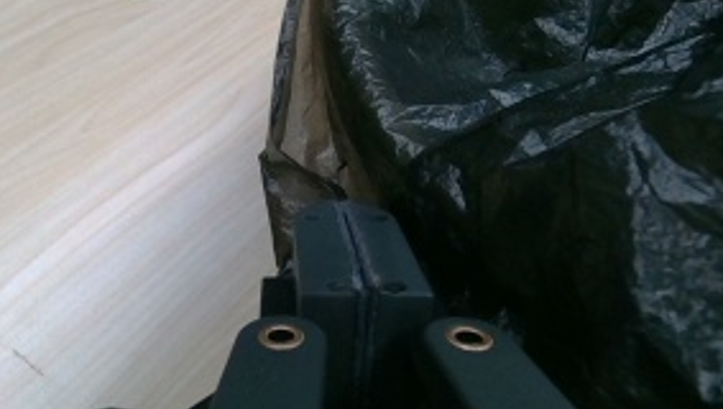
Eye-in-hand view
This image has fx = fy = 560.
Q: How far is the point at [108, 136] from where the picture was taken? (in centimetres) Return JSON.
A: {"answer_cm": 33.6}
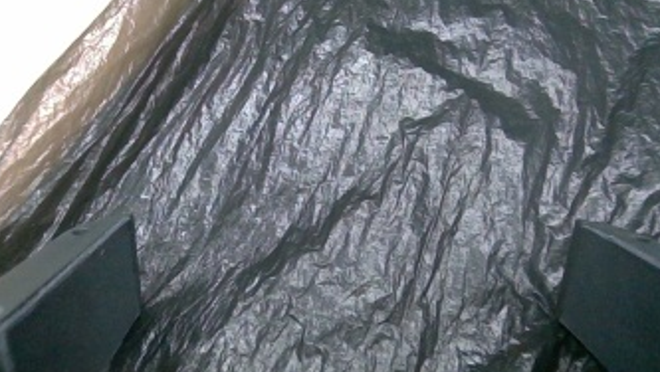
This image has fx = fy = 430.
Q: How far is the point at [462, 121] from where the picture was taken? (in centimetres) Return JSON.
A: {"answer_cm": 12.0}
